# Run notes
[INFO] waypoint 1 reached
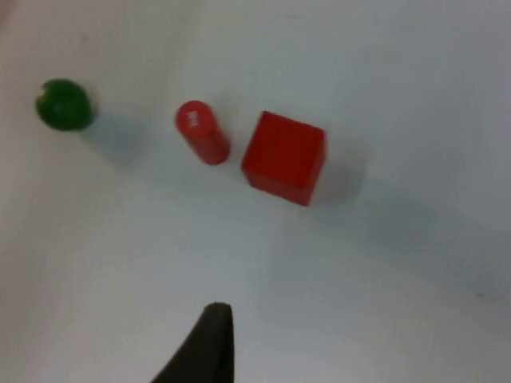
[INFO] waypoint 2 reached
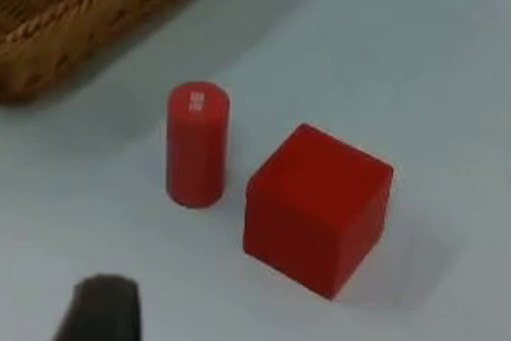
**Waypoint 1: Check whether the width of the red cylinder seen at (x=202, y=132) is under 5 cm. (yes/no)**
Yes

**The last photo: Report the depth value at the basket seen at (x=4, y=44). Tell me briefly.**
The basket seen at (x=4, y=44) appears at a camera distance of 53.4 cm.

